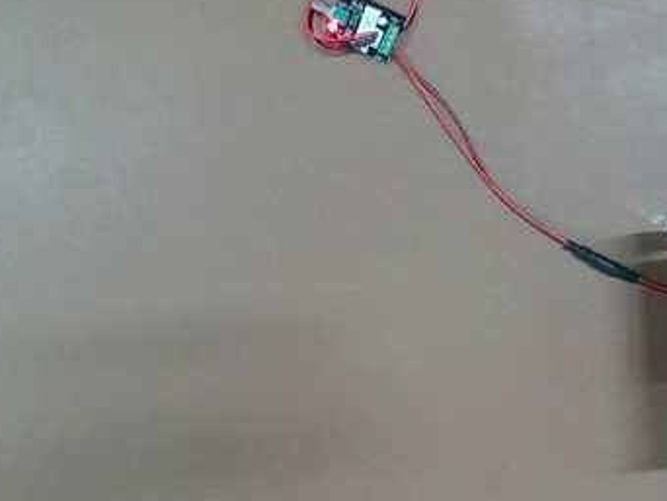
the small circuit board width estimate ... 0.034m
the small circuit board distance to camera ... 0.533m
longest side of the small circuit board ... 0.051m
